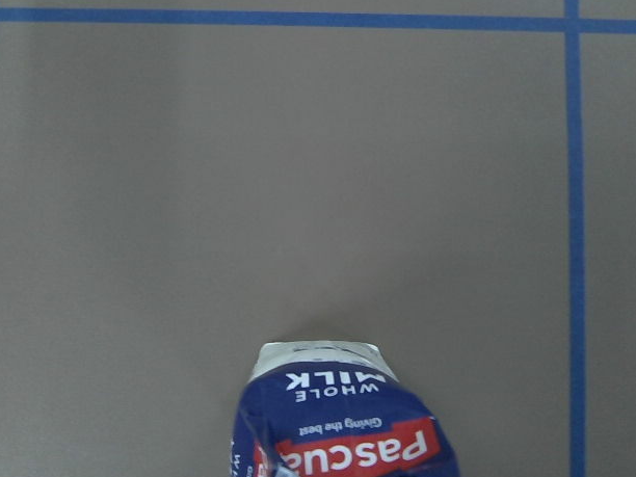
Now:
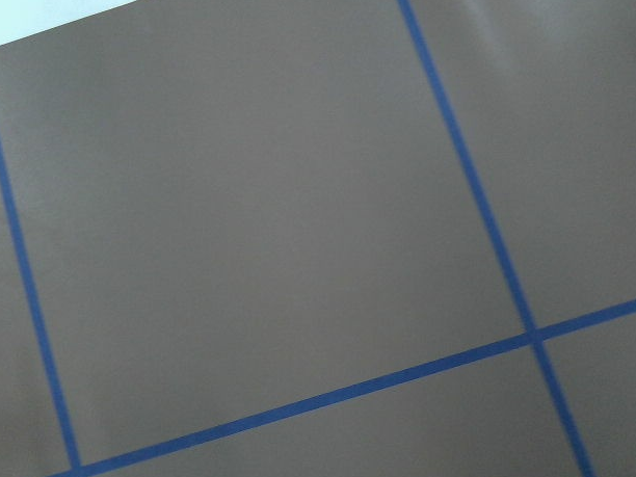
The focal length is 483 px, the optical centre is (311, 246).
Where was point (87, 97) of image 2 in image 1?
out of view
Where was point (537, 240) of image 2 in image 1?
out of view
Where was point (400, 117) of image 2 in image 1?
out of view
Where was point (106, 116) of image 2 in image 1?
out of view
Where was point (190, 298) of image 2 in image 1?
out of view
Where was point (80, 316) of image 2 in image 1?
out of view
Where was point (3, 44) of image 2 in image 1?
out of view
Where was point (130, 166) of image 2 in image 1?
out of view
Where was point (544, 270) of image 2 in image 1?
out of view
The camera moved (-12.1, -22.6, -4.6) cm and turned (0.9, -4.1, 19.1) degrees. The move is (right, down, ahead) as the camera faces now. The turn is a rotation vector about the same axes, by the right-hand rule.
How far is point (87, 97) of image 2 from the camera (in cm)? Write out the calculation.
In image 1: out of view, so can't triangulate
Depth by eye: about 42.7 cm
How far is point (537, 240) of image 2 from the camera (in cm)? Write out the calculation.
In image 1: out of view, so can't triangulate
Depth by eye: about 38.8 cm
